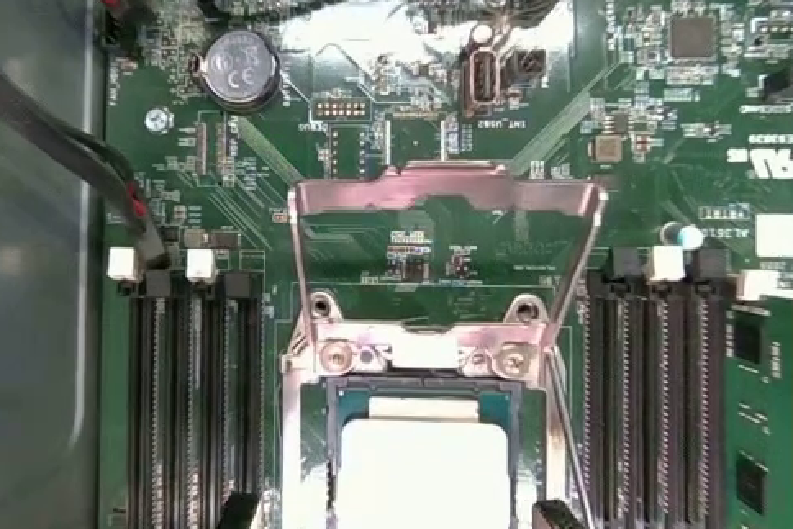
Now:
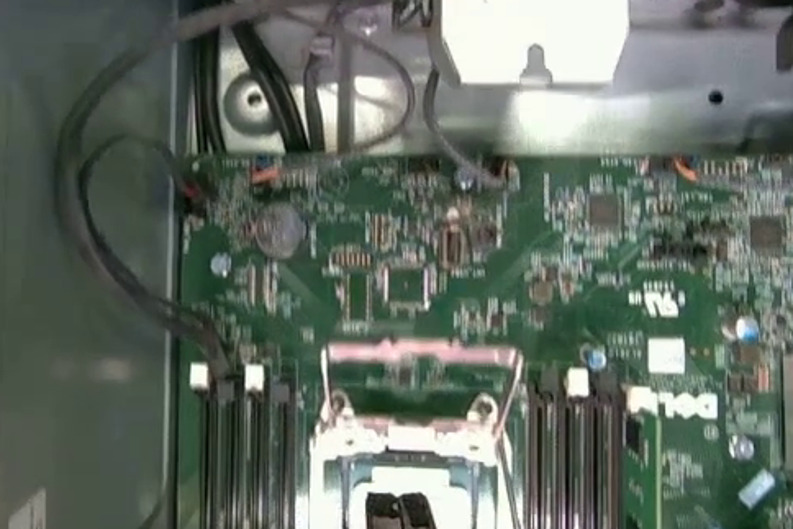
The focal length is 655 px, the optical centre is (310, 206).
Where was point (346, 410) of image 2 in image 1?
[332, 313]
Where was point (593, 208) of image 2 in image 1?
[677, 33]
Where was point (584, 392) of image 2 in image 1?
[675, 276]
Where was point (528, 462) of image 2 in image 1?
[588, 387]
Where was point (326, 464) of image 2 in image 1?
[305, 390]
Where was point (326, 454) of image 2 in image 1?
[304, 375]
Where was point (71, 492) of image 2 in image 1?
out of view
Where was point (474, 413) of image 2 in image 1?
[512, 318]
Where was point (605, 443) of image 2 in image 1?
[700, 355]
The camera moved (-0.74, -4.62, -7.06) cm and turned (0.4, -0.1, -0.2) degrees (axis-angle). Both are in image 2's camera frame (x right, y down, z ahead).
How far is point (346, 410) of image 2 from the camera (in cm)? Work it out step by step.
Same point in image 1: (332, 313)
Lens distortion: small
Without the rotation = (332, 313) rotated by (-0.4, 0.1, 0.2) degrees = (333, 318)
Parallax in y = 318 − 410 = -92 px
Pixels from centre = 318 − 206 = 112 px
Depth = (focal length × move down − pixels from centre × move ahead) ÷ parallax = (655 × (-4.62) − 112 × (-7.06)) ÷ (-92) = (-3026.1 − (-790.72)) ÷ (-92) = -2235.38 ÷ (-92) = 24.3 cm
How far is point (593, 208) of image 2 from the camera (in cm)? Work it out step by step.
Same point in image 1: (677, 33)
Lens distortion: small
Without the rotation = (677, 33) rotated by (-0.4, 0.1, 0.2) degrees = (678, 39)
Parallax in y = 39 − 208 = -169 px
Pixels from centre = 39 − 206 = -167 px
Depth = (focal length × move down − pixels from centre × move ahead) ÷ parallax = (655 × (-4.62) − (-167) × (-7.06)) ÷ (-169) = (-3026.1 − 1179.02) ÷ (-169) = -4205.12 ÷ (-169) = 24.9 cm
